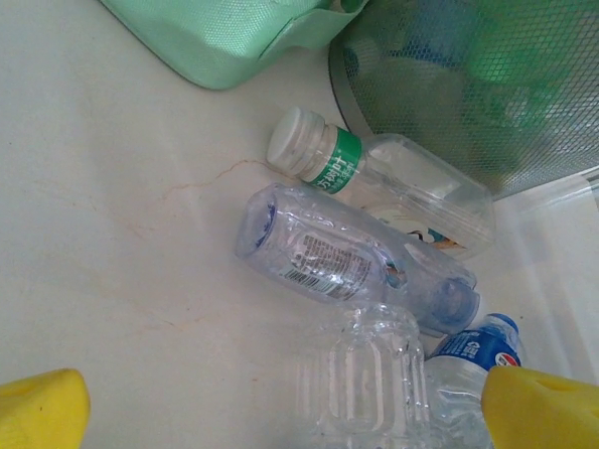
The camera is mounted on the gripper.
Which way the blue label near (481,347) moves to reach the white-capped bottle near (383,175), left or right in the image: left.
Sliding the blue label over to the white-capped bottle would move it in the image in this vertical direction: up.
